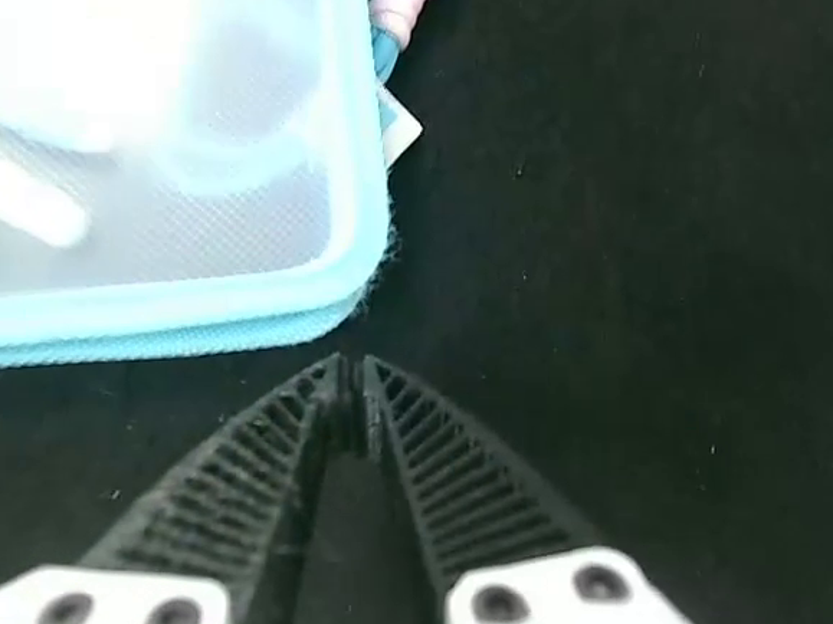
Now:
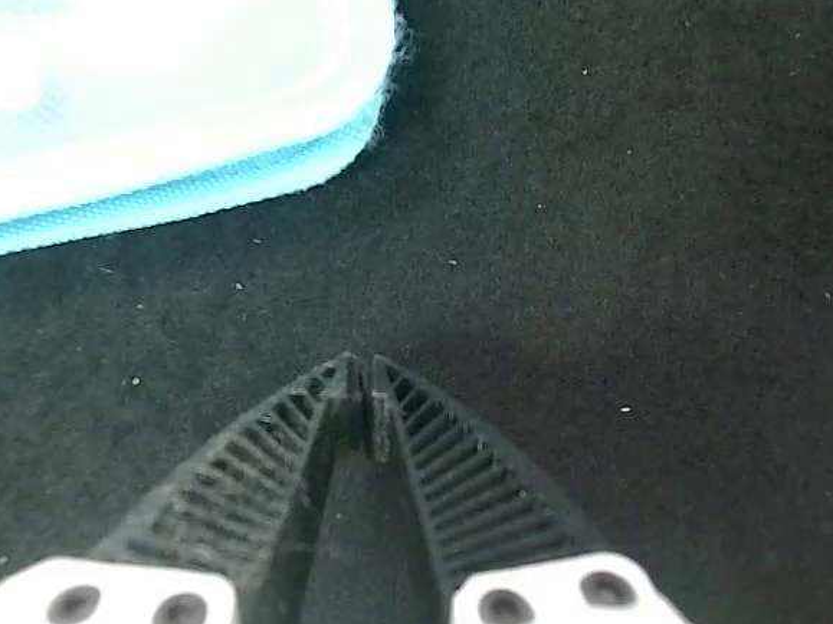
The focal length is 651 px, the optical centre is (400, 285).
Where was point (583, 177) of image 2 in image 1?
[520, 367]
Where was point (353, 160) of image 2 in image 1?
[336, 326]
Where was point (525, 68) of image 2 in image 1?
[484, 273]
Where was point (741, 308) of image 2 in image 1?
[636, 494]
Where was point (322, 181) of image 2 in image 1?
[309, 340]
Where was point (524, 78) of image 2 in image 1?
[482, 281]
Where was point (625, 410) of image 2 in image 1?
hidden
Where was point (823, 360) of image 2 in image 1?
[698, 547]
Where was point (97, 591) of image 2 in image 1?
on the gripper
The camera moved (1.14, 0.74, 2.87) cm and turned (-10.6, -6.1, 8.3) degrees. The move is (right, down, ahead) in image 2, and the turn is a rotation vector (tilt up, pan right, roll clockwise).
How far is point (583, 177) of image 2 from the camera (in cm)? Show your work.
Same point in image 1: (520, 367)
Lens distortion: small
With the camera's turn undone = (520, 367) rotated by (10.6, 6.1, -8.3) degrees = (595, 223)
Disparity in y = 223 − 177 = 46 px
Pixels from centre = 223 − 285 = -62 px
Depth = (focal length × move down − pixels from centre × move ahead) / disparity = (651 × 0.74 − (-62) × 2.87) / 46 = (481.74 − (-177.94)) / 46 = 659.68 / 46 = 14.3 cm
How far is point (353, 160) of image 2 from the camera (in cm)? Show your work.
Same point in image 1: (336, 326)
Lens distortion: small
With the camera's turn undone = (336, 326) rotated by (10.6, 6.1, -8.3) degrees = (403, 209)
Disparity in x = 403 − 353 = 50 px
Pixels from centre = 403 − 400 = 3 px
Depth = (focal length × move right − pixels from centre × move ahead) / disparity = (651 × 1.14 − 3 × 2.87) / 50 = (742.14 − 8.61) / 50 = 733.53 / 50 = 14.7 cm
